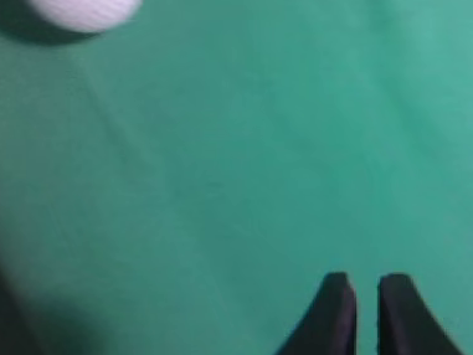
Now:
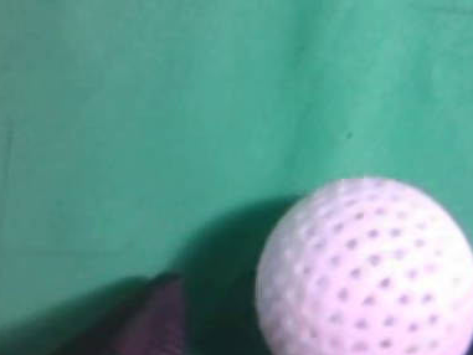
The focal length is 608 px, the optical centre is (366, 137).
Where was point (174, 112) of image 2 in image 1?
out of view
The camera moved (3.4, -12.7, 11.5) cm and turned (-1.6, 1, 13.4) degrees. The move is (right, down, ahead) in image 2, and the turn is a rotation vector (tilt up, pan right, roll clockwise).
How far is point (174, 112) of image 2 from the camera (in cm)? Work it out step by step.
In image 1: out of view, so can't triangulate
Depth ≈ 14.7 cm
